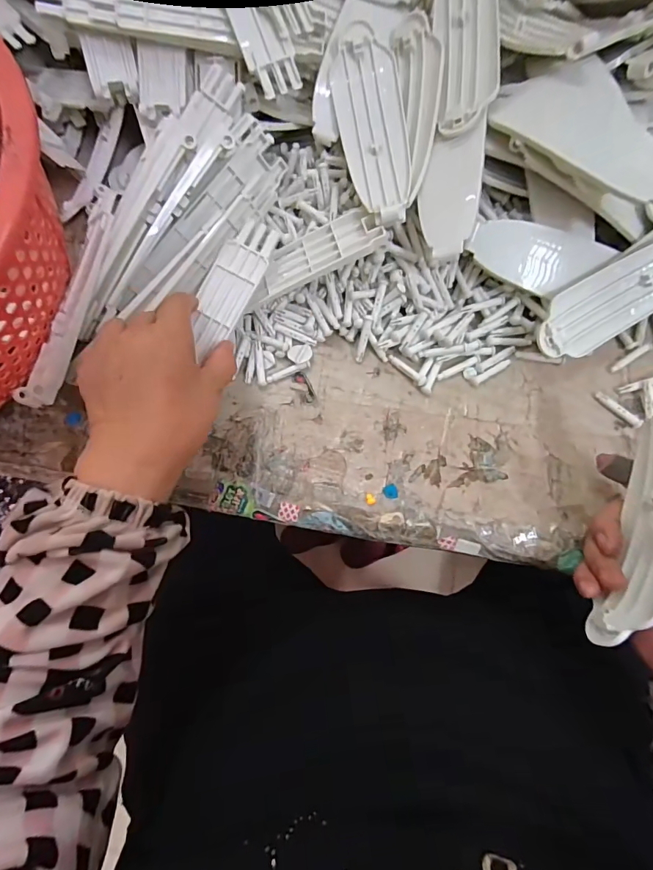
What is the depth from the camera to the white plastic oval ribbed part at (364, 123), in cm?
31.6
